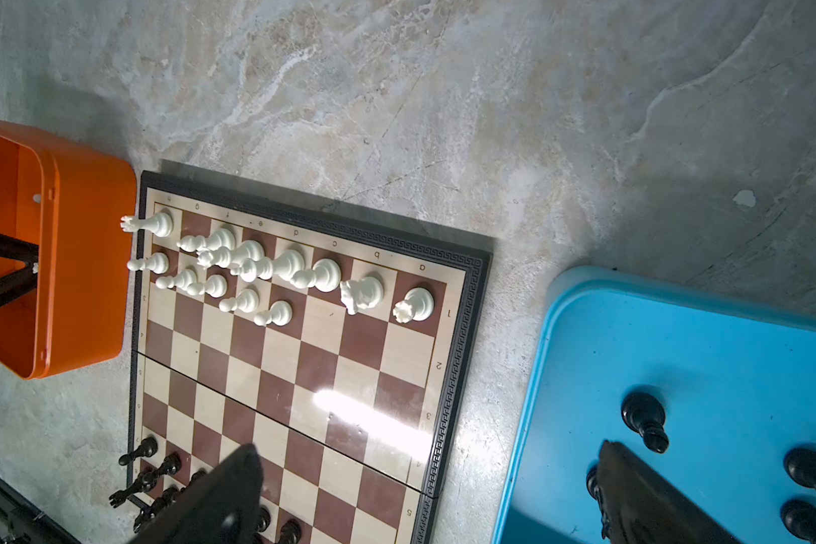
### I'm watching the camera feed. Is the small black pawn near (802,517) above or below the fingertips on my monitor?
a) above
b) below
b)

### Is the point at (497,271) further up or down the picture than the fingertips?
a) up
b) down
a)

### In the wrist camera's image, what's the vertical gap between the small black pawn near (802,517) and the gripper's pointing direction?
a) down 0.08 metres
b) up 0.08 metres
a)

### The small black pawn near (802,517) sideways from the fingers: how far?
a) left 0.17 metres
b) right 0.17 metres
b)

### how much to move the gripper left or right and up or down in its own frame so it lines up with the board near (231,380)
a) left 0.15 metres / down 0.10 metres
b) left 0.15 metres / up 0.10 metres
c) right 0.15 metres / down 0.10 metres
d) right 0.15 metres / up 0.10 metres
a)

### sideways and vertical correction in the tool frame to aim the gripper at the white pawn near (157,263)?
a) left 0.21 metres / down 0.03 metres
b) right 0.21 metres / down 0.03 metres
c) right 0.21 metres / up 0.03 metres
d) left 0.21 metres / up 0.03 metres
a)

